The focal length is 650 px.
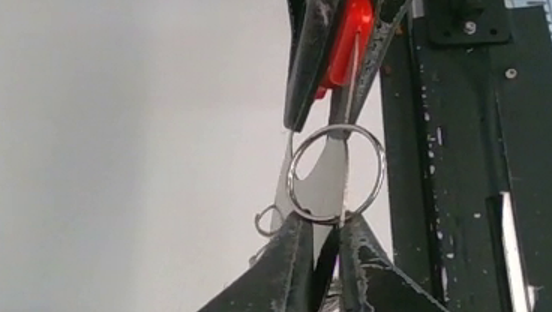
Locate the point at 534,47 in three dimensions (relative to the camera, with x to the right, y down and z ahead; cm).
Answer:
(22.4, -9.4, 53.8)

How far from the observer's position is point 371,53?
0.546ft

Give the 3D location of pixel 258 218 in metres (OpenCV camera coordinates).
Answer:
(-0.012, 0.048, 0.500)

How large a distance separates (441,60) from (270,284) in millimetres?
476

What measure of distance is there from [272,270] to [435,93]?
1.482 feet

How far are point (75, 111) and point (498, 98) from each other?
1.170 ft

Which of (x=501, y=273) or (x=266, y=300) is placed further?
(x=501, y=273)

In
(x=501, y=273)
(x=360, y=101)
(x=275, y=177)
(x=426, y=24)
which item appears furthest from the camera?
(x=426, y=24)

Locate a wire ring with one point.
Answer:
(335,171)

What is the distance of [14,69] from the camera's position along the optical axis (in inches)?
23.01

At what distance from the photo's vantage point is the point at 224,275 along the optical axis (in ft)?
1.614

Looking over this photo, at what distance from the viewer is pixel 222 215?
1.680 ft

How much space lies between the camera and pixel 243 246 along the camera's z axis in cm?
50.0

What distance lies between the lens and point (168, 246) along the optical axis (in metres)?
0.506

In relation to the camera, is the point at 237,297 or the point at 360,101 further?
the point at 360,101

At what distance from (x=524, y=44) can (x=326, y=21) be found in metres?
0.435

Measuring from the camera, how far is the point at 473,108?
20.59 inches

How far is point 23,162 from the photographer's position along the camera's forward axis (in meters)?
0.546
